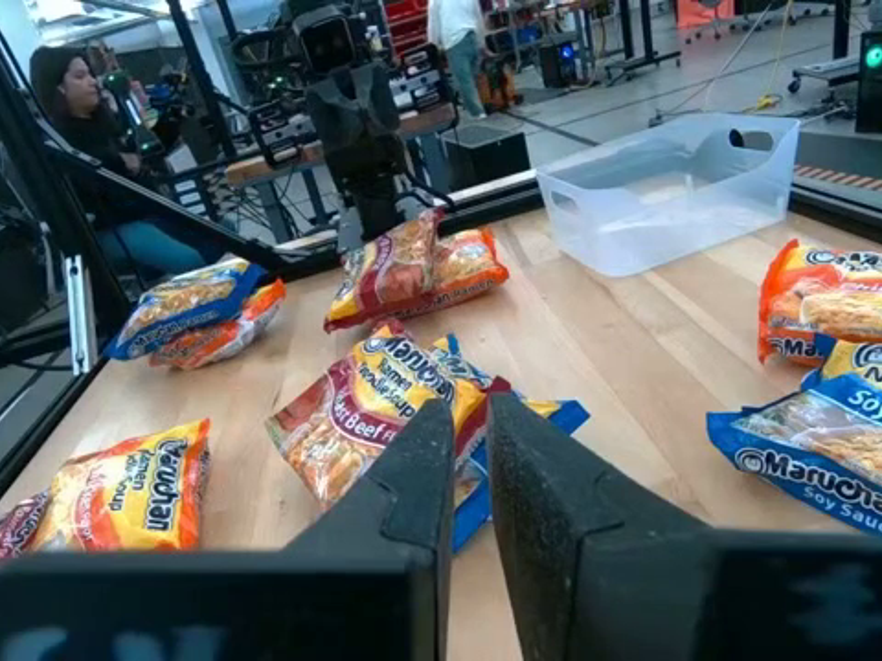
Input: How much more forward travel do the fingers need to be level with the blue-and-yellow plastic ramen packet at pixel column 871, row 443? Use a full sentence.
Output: In the gripper's forward direction, the gap from the tips to the blue-and-yellow plastic ramen packet at pixel column 871, row 443 measures 12.5 cm.
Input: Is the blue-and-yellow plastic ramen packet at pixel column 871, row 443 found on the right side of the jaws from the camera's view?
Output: Yes.
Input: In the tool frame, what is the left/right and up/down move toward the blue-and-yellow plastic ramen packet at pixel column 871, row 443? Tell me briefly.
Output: Shift 18.8 cm to the right and 7.8 cm down.
